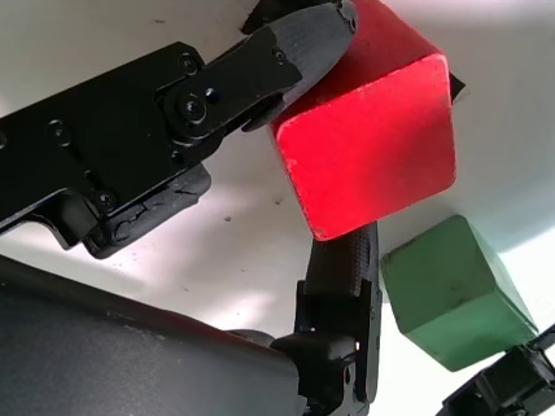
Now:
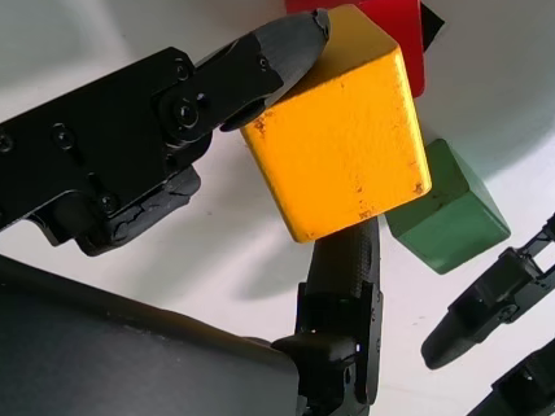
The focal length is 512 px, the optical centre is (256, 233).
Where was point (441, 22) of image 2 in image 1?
[461, 85]
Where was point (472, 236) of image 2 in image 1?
[490, 334]
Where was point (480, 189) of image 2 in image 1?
[504, 281]
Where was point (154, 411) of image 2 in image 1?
on the gripper
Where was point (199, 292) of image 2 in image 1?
hidden
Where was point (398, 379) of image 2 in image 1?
out of view
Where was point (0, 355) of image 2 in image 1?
on the gripper
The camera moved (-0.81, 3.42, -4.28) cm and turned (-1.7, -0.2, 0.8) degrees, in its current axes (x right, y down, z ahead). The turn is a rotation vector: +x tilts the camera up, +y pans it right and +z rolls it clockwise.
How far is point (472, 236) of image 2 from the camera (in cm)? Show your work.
Same point in image 1: (490, 334)
Lens distortion: small
With the camera's turn undone = (490, 334) rotated by (1.7, 0.2, -0.8) degrees = (492, 315)
Shift in y = 315 - 236 = 79 px
Pixels from centre = 315 - 233 = 82 px
Depth = (focal length * move down - pixels from centre * move ahead) / shift = (512 * 3.42 - 82 * (-4.28)) / 79 = (1751.04 - (-350.96)) / 79 = 2102 / 79 = 26.6 cm
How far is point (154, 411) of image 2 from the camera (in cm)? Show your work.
Same point in image 1: it moves with the camera, so can't triangulate
Depth ~ 6.9 cm
